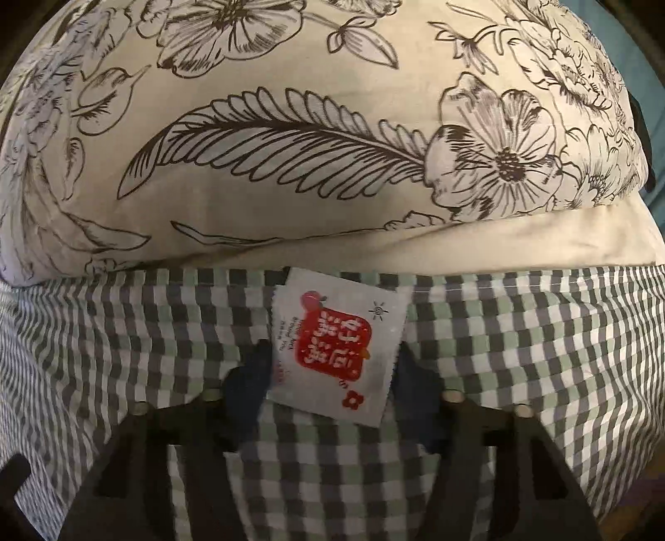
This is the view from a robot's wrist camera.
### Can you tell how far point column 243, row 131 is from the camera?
about 80 mm

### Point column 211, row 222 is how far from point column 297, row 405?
about 88 mm

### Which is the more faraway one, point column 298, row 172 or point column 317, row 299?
point column 317, row 299

